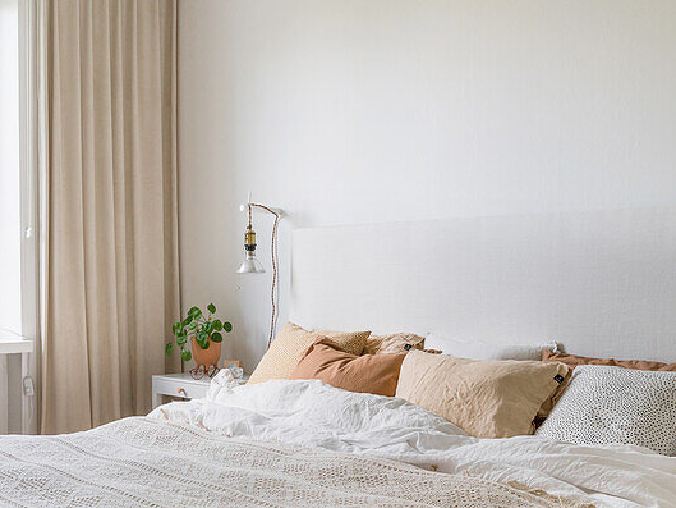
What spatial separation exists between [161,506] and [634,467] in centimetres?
114

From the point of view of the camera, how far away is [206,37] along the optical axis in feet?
15.0

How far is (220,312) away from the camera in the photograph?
4.43 metres

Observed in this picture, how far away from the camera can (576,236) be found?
121 inches

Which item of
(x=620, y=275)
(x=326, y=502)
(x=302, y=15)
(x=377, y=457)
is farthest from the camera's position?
(x=302, y=15)

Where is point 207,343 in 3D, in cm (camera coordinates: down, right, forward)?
(41, -59, 412)

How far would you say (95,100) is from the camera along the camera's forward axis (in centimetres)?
431

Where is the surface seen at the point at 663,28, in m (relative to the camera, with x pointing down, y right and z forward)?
(-0.67, 0.97, 3.01)

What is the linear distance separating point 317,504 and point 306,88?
8.03ft

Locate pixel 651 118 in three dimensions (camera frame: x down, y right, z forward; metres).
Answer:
(-0.41, 0.94, 3.02)

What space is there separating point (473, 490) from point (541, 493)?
6.1 inches

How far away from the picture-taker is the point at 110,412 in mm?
4262

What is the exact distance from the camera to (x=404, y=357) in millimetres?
3102

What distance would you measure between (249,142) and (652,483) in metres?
2.62

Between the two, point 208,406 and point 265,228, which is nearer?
point 208,406

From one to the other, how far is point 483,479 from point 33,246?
2.64 m

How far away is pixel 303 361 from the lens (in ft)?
10.8

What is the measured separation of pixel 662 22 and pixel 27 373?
289cm

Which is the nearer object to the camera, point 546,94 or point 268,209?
point 546,94

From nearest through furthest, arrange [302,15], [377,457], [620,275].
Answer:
[377,457]
[620,275]
[302,15]

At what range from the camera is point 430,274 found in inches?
135

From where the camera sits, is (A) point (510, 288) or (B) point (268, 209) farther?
(B) point (268, 209)

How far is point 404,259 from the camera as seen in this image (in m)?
3.52
